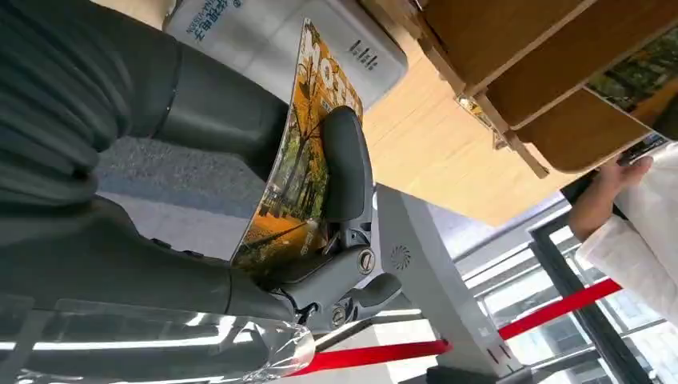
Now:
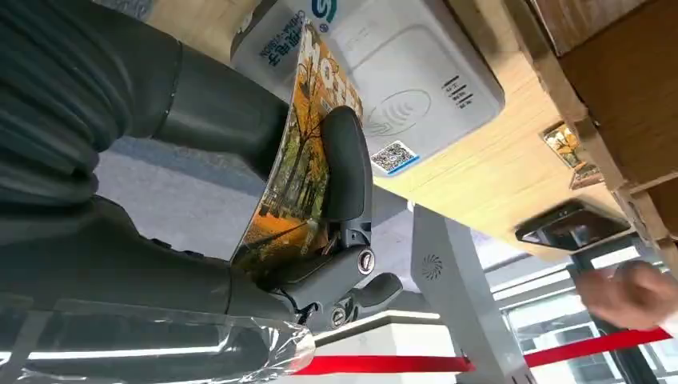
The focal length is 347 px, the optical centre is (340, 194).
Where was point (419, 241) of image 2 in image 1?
[386, 235]
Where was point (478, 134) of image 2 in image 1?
[399, 101]
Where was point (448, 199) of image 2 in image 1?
[389, 169]
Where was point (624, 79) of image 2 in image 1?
[460, 15]
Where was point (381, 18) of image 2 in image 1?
out of view
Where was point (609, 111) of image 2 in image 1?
[453, 39]
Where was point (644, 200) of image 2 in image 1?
[481, 97]
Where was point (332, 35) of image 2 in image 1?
[246, 10]
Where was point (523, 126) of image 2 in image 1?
[436, 90]
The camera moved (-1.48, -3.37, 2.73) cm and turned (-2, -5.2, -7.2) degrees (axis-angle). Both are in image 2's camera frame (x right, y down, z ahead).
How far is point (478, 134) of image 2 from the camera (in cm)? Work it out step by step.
Same point in image 1: (399, 101)
Lens distortion: small
Corrected for the turn = (399, 101) rotated by (2, 5.2, 7.2) degrees = (445, 96)
Parallax in y = 96 − 134 = -38 px
Pixels from centre = 96 − 194 = -98 px
Depth = (focal length × move down − pixels from centre × move ahead) ÷ parallax = (347 × (-3.37) − (-98) × 2.73) ÷ (-38) = (-1169.39 − (-267.54)) ÷ (-38) = -901.85 ÷ (-38) = 23.7 cm
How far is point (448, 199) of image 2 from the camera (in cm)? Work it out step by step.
Same point in image 1: (389, 169)
Lens distortion: small
Corrected for the turn = (389, 169) rotated by (2, 5.2, 7.2) degrees = (425, 165)
Parallax in y = 165 − 199 = -34 px
Pixels from centre = 165 − 194 = -29 px
Depth = (focal length × move down − pixels from centre × move ahead) ÷ parallax = (347 × (-3.37) − (-29) × 2.73) ÷ (-34) = (-1169.39 − (-79.17)) ÷ (-34) = -1090.22 ÷ (-34) = 32.1 cm
